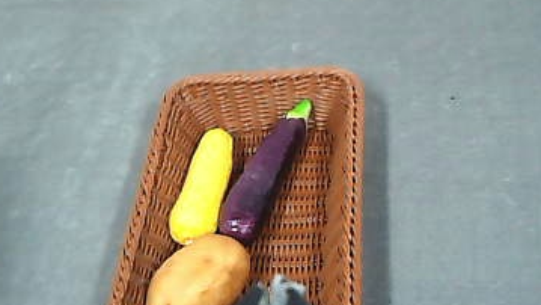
Give the position of the yellow vegetable in the camera frame (x right, y down, z forward), in centimeters.
-7.0, 1.6, 58.8
Report the vector from the camera to the eggplant as three numbers in centimeters, with axes x right, y down, z forward.
-1.4, 1.0, 59.0
Give the 3D coordinates of the potato relative to the camera origin, in centimeters, with the axis convention x right, y down, z forward.
-6.4, 8.7, 51.6
